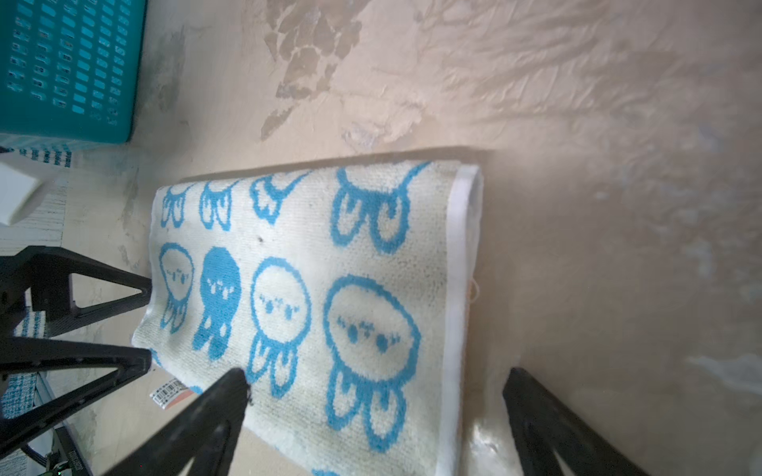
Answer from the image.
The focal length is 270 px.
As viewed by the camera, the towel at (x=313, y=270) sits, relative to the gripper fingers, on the left.
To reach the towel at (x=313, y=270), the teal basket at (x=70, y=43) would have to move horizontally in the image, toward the right.
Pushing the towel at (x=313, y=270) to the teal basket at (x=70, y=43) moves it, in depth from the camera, farther
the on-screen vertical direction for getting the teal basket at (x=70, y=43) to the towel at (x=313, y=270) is down
